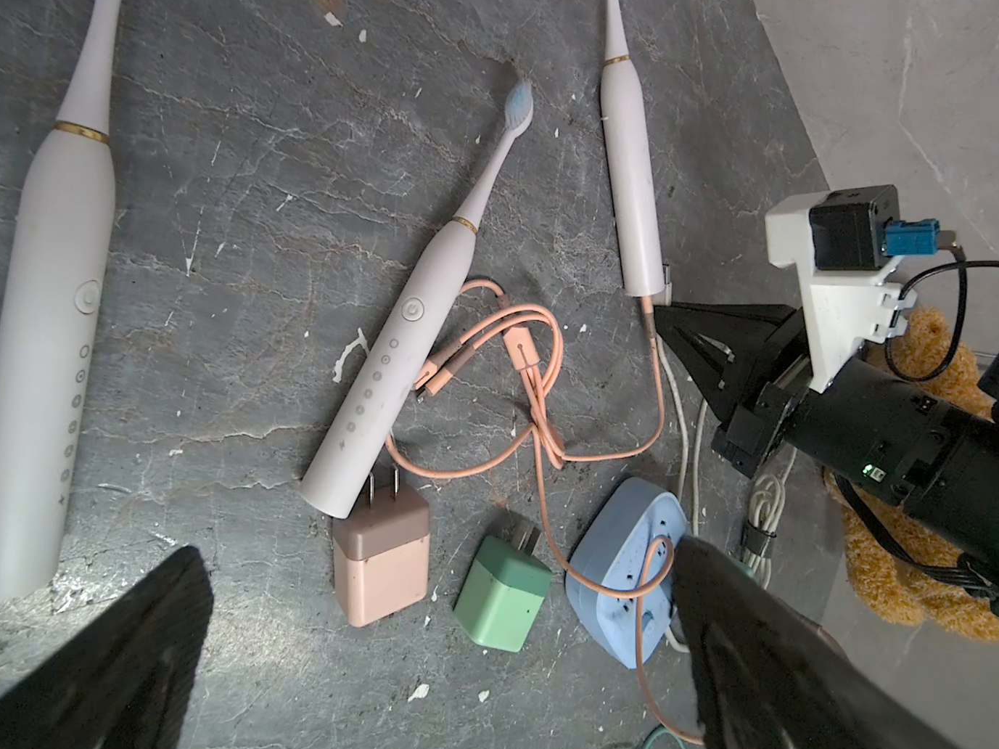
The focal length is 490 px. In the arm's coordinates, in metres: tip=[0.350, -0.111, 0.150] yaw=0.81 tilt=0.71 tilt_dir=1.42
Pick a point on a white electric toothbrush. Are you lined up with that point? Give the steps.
White electric toothbrush: pixel (352, 443)
Going straight down, the gripper lands at: (261, 409)
Error right in the picture ≈ 0.031 m
Error up in the picture ≈ -0.013 m
Picture right, in the arm's axes = (cos(yaw), sin(yaw)) = (cos(0.81), sin(0.81)) = (0.689, 0.724)
Picture up, in the arm's axes = (-sin(yaw), cos(yaw)) = (-0.724, 0.689)
Move = error right × picture right + error up × picture up = 0.031 × (0.689, 0.724) + (-0.013) × (-0.724, 0.689) = (0.031, 0.013) m
Target = tip + move = (0.350, -0.111) + (0.031, 0.013) = (0.381, -0.098) m
Length of the move = √(0.031² + 0.013²) = 0.034 m
Lined up (within 0.02 m)? 0.034 ≥ 0.02, so no
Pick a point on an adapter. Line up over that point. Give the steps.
Adapter: pixel (501, 597)
Going straight down, the gripper lands at: (261, 409)
Error right in the picture ≈ 0.113 m
Error up in the picture ≈ -0.110 m
Picture right, in the arm's axes = (cos(yaw), sin(yaw)) = (cos(0.81), sin(0.81)) = (0.689, 0.724)
Picture up, in the arm's axes = (-sin(yaw), cos(yaw)) = (-0.724, 0.689)
Move = error right × picture right + error up × picture up = 0.113 × (0.689, 0.724) + (-0.110) × (-0.724, 0.689) = (0.157, 0.006) m
Target = tip + move = (0.350, -0.111) + (0.157, 0.006) = (0.507, -0.105) m
Length of the move = √(0.157² + 0.006²) = 0.157 m
Lined up to begin with (within 0.02 m)? 0.157 ≥ 0.02, so no
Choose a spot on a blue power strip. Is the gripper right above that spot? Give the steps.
Blue power strip: pixel (642, 512)
Going straight down, the gripper lands at: (261, 409)
Error right in the picture ≈ 0.232 m
Error up in the picture ≈ -0.099 m
Picture right, in the arm's axes = (cos(yaw), sin(yaw)) = (cos(0.81), sin(0.81)) = (0.689, 0.724)
Picture up, in the arm's axes = (-sin(yaw), cos(yaw)) = (-0.724, 0.689)
Move = error right × picture right + error up × picture up = 0.232 × (0.689, 0.724) + (-0.099) × (-0.724, 0.689) = (0.232, 0.100) m
Target = tip + move = (0.350, -0.111) + (0.232, 0.100) = (0.582, -0.011) m
Length of the move = √(0.232² + 0.100²) = 0.253 m
Lined up (within 0.02 m)? 0.253 ≥ 0.02, so no
